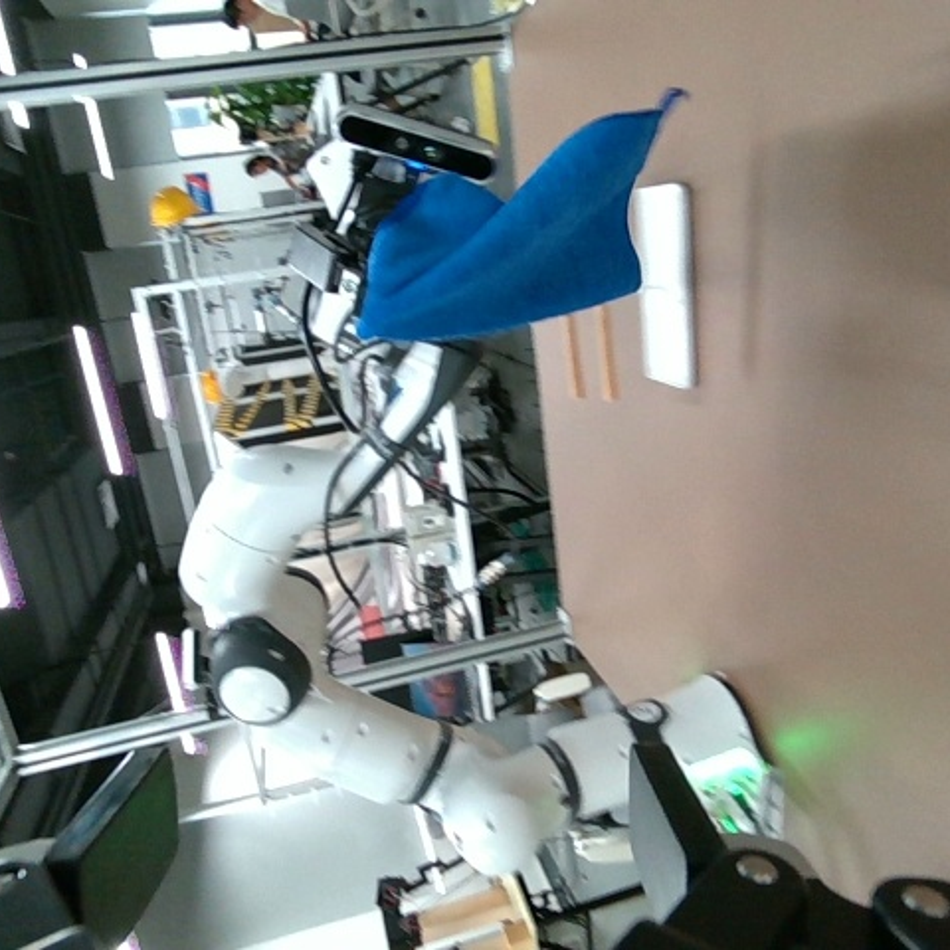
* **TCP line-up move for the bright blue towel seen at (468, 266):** right: 0.9 in / up: 6.0 in
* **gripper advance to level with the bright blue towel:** 12.8 in
